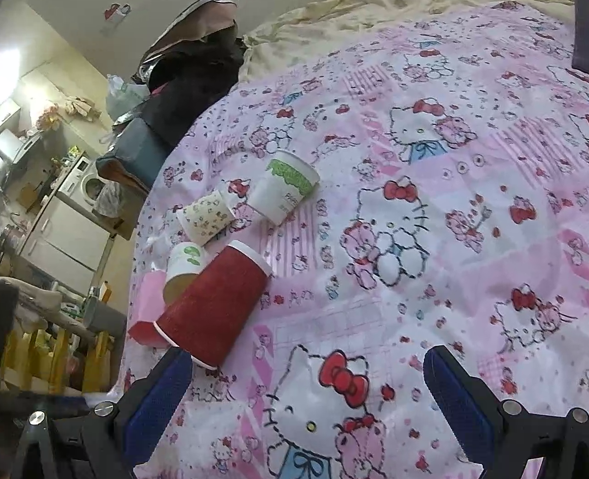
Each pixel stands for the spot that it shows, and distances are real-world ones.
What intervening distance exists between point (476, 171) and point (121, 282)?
218.9 cm

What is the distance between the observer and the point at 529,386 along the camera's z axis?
0.426 ft

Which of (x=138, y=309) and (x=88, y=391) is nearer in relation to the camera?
(x=138, y=309)

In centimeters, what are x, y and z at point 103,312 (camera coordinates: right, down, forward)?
(-111.9, 38.7, 132.1)

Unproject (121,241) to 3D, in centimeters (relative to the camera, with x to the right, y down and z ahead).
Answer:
(-160.5, -2.1, 227.1)

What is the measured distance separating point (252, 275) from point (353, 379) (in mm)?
149

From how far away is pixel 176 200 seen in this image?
555mm

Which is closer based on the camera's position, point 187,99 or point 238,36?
point 187,99

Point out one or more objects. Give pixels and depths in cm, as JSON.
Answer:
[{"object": "big red ribbed cup", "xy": [216, 307], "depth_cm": 27.3}, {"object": "green-banded cup", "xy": [284, 186], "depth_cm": 34.5}, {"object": "pink Hello Kitty bedsheet", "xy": [479, 238], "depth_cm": 22.5}, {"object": "floral cup", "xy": [206, 220], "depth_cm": 39.4}]

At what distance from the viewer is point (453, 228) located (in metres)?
0.245

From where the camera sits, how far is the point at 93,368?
1.156 meters

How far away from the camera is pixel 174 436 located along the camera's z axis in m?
0.244

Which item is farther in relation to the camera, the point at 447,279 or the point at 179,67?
the point at 179,67

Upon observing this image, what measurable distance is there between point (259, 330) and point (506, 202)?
0.971 ft

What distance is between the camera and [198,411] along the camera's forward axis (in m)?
0.260

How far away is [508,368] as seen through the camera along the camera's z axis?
14.9 cm

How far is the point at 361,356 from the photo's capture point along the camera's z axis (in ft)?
0.731

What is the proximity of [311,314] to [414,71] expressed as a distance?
463 mm
